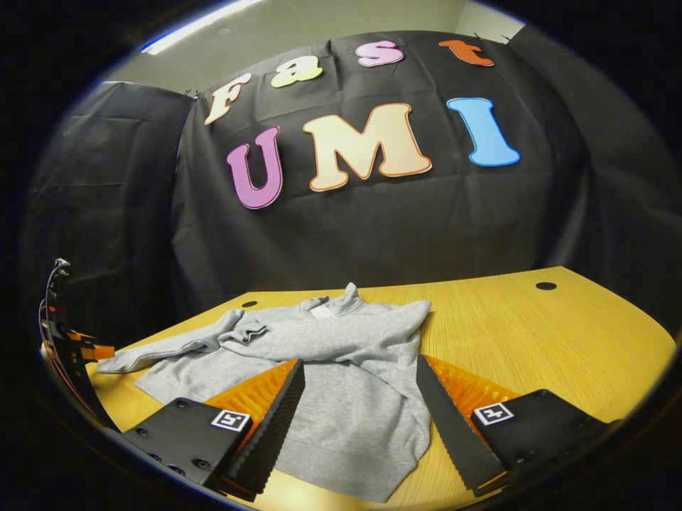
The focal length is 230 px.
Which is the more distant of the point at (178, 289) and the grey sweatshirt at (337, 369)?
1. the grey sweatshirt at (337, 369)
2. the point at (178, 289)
2
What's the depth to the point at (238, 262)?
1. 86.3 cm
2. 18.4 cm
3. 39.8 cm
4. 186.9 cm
1
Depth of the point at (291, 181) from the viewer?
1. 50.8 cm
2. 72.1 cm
2
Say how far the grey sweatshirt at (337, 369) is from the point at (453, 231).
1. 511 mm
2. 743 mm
1
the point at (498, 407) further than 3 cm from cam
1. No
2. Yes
2
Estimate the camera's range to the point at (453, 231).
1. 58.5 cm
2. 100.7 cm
1
